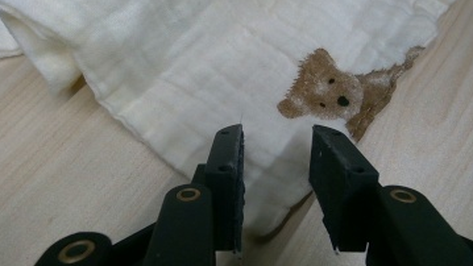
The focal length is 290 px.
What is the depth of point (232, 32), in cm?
13.4
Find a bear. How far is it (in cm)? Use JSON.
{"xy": [331, 94], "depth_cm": 12.6}
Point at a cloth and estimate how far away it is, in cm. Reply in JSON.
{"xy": [187, 45], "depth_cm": 13.1}
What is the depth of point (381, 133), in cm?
12.3
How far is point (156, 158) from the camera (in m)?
0.114
